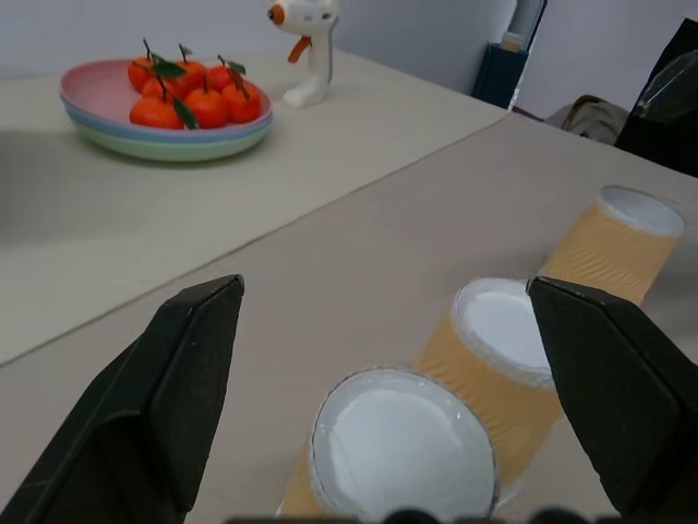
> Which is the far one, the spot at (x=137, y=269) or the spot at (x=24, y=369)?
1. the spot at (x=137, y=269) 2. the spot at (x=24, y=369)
1
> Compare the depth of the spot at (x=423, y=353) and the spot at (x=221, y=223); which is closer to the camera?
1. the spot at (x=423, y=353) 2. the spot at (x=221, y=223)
1
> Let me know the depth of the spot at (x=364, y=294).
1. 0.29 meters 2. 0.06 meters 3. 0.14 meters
1
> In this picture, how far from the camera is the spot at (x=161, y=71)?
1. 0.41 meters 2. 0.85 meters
1
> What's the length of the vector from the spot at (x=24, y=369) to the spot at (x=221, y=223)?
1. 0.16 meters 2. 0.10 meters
1
